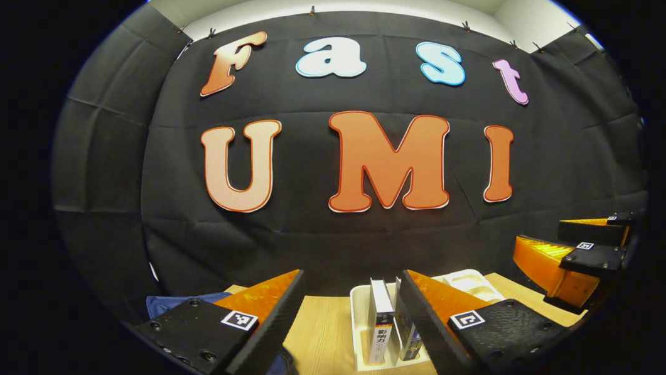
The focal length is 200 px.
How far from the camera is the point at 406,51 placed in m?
0.393

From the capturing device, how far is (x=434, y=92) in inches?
15.50

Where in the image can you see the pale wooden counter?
[324,338]

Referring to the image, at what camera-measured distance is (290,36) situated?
0.412 meters

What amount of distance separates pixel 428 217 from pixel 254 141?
449mm

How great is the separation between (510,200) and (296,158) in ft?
1.916

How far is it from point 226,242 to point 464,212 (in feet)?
2.001

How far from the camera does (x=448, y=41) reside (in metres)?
0.379

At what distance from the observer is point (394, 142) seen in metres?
0.412

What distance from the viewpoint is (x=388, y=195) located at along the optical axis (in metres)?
0.418

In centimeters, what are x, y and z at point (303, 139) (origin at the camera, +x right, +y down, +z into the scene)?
(-6.6, -12.0, 42.9)

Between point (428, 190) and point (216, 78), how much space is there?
673mm

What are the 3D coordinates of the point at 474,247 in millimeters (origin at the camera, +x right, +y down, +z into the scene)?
(369, 187, 415)

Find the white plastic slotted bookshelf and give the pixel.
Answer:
(359, 325)

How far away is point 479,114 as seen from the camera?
0.390 metres

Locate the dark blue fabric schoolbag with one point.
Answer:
(164, 305)

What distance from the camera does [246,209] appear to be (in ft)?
1.465
